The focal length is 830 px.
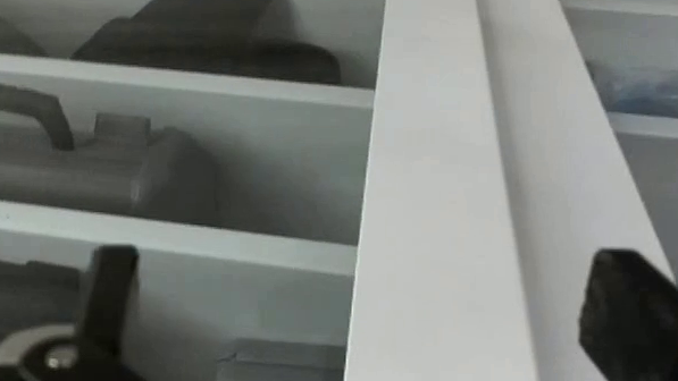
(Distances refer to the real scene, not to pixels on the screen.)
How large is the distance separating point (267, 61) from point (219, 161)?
17.6cm

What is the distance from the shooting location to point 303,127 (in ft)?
2.083

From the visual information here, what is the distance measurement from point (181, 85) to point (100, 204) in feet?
0.394

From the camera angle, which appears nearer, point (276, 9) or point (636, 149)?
point (636, 149)

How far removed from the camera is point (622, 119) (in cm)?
64.9

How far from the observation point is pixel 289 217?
0.665 metres

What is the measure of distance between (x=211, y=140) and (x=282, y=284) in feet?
0.706

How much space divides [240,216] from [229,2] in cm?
28.1

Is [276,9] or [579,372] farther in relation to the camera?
[276,9]

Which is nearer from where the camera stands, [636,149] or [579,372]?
[579,372]

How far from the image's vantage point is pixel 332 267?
45.6 centimetres

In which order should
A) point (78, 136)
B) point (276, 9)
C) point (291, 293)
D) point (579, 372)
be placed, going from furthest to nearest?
point (276, 9), point (78, 136), point (291, 293), point (579, 372)

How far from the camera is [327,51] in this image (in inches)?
33.97

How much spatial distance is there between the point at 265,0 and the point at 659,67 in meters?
0.391

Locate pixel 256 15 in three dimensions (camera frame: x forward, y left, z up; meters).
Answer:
(0.848, 0.085, 0.179)

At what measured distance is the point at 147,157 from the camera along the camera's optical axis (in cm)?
59.9

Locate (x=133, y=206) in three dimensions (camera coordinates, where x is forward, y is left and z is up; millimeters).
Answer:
(574, 145, -12)

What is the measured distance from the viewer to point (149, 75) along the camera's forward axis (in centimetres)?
64.1

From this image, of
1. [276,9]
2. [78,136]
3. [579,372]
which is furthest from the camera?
[276,9]

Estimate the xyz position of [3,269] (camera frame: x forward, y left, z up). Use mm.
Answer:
(460, 193, -46)

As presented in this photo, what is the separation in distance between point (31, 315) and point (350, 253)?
180 millimetres

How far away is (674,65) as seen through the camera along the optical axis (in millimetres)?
873

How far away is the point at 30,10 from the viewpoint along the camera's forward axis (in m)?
0.833
